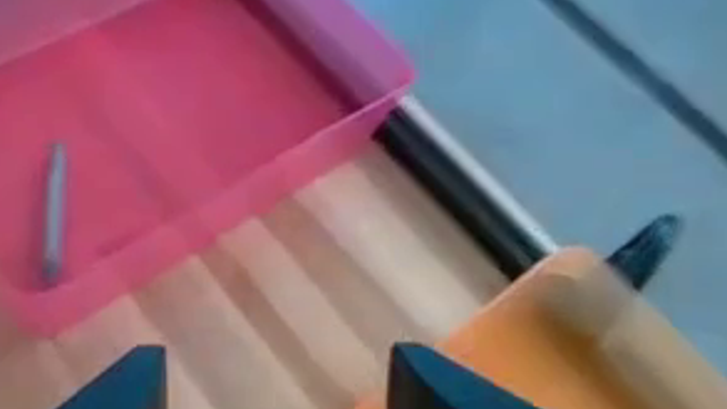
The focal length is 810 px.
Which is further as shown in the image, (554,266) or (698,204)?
(698,204)

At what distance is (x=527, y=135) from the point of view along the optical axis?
1.815 meters

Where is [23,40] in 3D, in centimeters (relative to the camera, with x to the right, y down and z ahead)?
(-20.5, -10.0, 46.3)

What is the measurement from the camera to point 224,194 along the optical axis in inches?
15.96

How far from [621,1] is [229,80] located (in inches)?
72.64

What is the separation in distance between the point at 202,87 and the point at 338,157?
9.5cm

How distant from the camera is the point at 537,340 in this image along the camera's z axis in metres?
0.468

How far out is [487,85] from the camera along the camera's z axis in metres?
1.858

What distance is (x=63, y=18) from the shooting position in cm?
47.5

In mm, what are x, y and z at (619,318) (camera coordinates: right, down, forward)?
(128, 60, 442)

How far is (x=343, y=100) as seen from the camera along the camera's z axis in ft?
1.682

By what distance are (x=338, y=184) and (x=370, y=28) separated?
92 millimetres

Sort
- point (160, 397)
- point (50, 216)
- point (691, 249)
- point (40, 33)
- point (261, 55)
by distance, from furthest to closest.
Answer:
1. point (691, 249)
2. point (261, 55)
3. point (40, 33)
4. point (50, 216)
5. point (160, 397)

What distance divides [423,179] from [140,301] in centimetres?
19.1

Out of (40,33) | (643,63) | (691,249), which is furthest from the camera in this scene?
(643,63)

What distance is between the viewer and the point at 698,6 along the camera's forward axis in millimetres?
2231

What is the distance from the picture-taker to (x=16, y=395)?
1.180 ft

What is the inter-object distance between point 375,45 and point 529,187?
51.33 inches

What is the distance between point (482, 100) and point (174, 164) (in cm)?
143.1

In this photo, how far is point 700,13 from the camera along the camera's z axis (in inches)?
87.25

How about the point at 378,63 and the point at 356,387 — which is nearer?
the point at 356,387

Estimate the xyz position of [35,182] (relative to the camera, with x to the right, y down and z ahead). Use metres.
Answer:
(-0.181, -0.013, 0.424)

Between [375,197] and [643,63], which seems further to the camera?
[643,63]
